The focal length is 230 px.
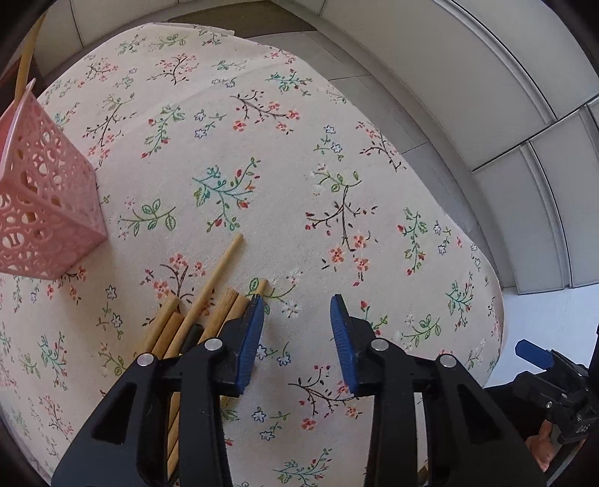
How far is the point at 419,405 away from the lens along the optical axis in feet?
0.470

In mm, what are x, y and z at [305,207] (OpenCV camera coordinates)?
(4, -25, 152)

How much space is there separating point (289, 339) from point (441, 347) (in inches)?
5.32

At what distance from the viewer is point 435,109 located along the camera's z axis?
1.545 ft

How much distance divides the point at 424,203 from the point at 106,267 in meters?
0.252

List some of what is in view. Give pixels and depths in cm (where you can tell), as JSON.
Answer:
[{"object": "pink lattice basket", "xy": [41, 210]}, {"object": "floral tablecloth", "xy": [337, 169], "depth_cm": 16.4}]

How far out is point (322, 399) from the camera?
12.9cm

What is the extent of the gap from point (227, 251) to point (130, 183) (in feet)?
0.291

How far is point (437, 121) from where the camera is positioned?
1.600 ft

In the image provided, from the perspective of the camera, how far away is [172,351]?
10.9 centimetres

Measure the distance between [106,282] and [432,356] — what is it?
0.252 m

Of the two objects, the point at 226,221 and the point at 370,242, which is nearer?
the point at 226,221

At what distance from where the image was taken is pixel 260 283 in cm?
13.5

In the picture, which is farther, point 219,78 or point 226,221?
point 219,78

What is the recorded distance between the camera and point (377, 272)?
15.5 cm

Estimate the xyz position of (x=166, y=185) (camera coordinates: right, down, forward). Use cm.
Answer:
(-8.8, -3.9, 13.2)

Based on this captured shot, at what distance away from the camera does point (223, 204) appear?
0.139m
